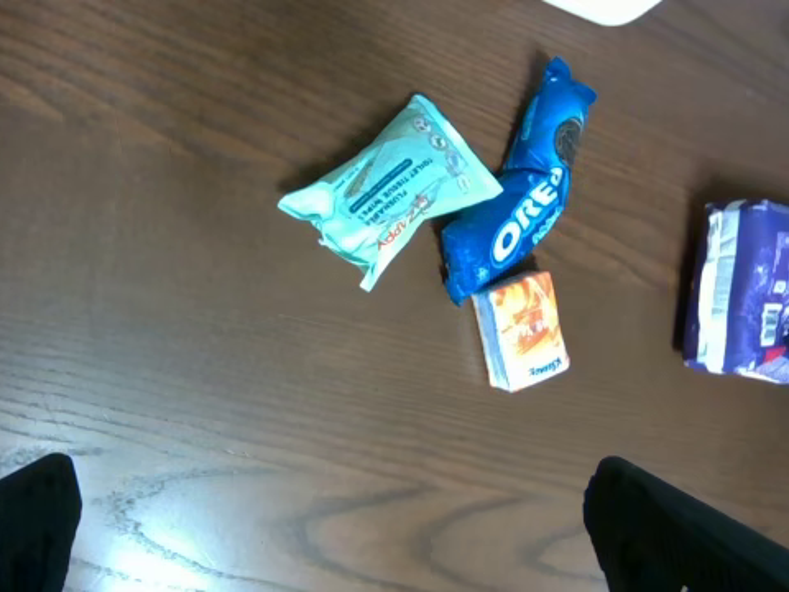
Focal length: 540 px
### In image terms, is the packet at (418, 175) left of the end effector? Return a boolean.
False

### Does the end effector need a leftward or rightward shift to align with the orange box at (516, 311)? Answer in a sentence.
Aligning the TCP with the orange box at (516, 311) requires a shift to the right.

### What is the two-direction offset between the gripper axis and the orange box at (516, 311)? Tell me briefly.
Go 127 millimeters right and 96 millimeters down.

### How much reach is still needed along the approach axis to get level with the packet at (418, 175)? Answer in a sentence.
The gripper's remaining advance to be level with the packet at (418, 175) is 249 millimeters.

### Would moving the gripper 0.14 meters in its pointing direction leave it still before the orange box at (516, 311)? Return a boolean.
True

